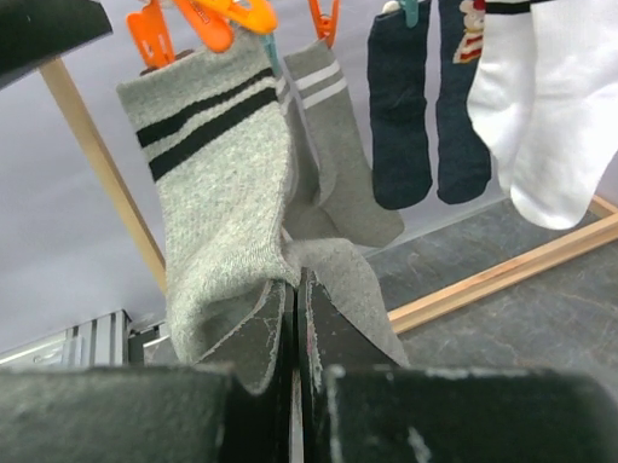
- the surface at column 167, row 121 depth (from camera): 22.9 cm
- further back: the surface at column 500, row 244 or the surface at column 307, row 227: the surface at column 500, row 244
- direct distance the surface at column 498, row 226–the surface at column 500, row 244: 4.1 cm
